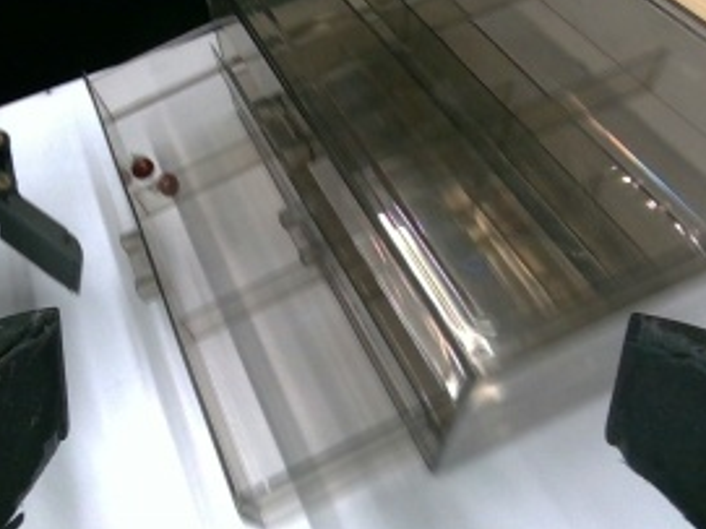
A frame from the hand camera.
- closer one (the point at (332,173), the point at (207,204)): the point at (332,173)
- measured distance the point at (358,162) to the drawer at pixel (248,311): 4.7 in
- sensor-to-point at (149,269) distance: 8.8 in
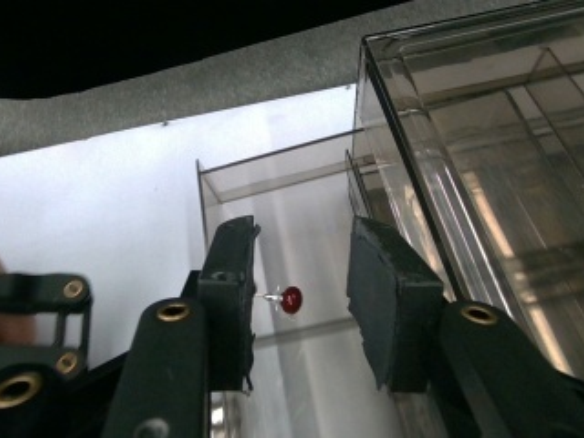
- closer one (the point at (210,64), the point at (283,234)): the point at (283,234)
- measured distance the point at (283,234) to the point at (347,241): 1.4 in
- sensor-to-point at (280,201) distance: 9.1 in
